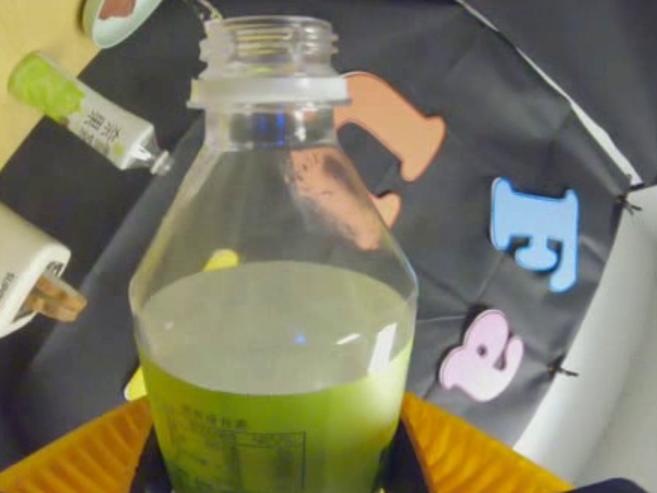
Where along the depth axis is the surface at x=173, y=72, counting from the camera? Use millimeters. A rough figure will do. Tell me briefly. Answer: The scene depth at the surface at x=173, y=72 is 690 millimeters.
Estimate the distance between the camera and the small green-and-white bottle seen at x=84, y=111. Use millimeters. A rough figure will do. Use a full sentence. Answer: The depth of the small green-and-white bottle seen at x=84, y=111 is 416 millimeters.
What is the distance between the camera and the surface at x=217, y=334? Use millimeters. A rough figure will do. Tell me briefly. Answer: The surface at x=217, y=334 is at a depth of 88 millimeters.
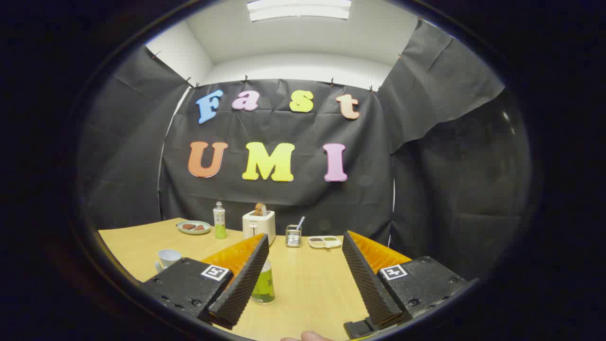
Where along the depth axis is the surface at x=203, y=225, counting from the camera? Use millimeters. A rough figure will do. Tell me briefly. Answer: The scene depth at the surface at x=203, y=225 is 682 millimeters.
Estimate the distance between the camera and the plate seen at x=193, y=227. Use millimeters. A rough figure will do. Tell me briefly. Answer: The depth of the plate seen at x=193, y=227 is 599 millimeters.
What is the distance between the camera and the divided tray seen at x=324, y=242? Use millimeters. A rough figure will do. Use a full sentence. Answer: The divided tray seen at x=324, y=242 is at a depth of 658 millimeters.
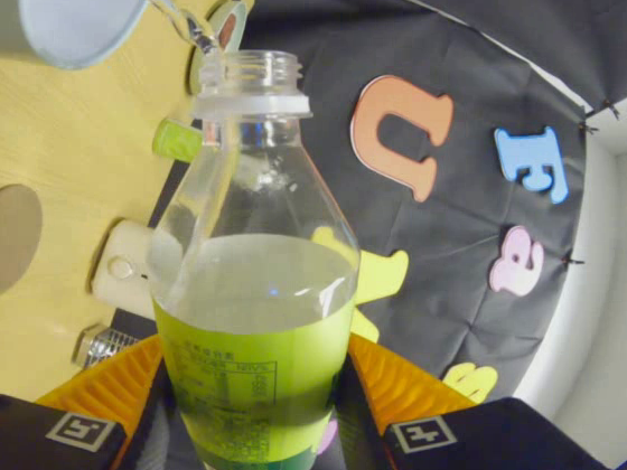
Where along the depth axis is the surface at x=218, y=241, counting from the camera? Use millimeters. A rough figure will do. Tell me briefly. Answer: The scene depth at the surface at x=218, y=241 is 88 millimeters.
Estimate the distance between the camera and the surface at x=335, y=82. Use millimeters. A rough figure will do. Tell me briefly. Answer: The depth of the surface at x=335, y=82 is 772 millimeters.
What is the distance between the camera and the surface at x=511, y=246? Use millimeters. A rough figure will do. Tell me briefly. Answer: The surface at x=511, y=246 is at a depth of 966 millimeters.
